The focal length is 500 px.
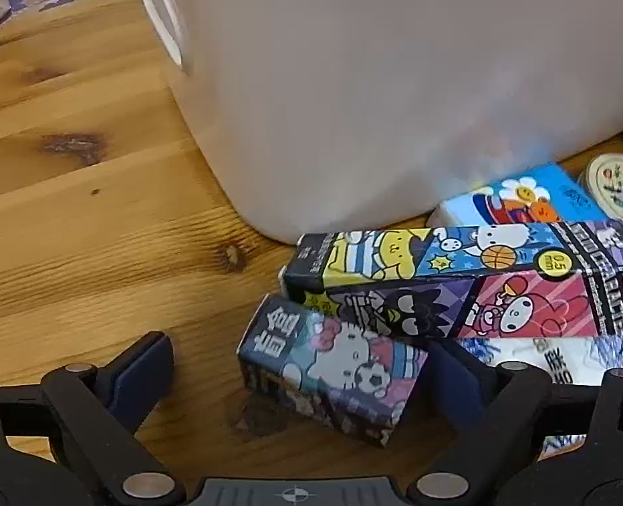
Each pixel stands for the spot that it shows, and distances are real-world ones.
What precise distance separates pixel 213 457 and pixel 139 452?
3.08 inches

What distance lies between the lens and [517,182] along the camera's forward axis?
18.5 cm

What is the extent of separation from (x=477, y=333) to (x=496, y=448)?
0.233ft

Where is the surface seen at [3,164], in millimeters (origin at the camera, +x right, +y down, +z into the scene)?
(-156, -43, 216)

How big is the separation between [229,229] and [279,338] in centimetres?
6.6

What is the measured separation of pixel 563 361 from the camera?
0.130 m

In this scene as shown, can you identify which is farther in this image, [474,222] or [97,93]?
[97,93]

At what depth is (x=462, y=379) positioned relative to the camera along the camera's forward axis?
0.113 metres

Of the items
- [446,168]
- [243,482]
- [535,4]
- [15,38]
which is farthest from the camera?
[15,38]

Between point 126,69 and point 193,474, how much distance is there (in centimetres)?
22.8

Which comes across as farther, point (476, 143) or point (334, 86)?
point (476, 143)

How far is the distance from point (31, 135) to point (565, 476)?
0.880 feet

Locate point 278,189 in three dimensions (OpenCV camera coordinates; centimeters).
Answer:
(-1.0, -2.0, 15.5)

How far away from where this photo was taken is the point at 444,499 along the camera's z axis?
0.060 m

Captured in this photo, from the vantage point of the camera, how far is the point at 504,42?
0.123 meters

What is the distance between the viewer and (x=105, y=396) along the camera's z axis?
97 millimetres

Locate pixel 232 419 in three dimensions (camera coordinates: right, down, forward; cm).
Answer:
(-2.4, 5.2, 14.9)

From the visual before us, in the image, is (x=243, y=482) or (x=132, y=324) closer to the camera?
(x=243, y=482)

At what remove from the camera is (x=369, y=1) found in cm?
9.8

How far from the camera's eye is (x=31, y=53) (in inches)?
11.13

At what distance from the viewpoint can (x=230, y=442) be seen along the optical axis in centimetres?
14.4

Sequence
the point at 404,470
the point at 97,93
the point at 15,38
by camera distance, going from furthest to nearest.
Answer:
the point at 15,38 > the point at 97,93 > the point at 404,470

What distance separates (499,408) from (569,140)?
0.512ft
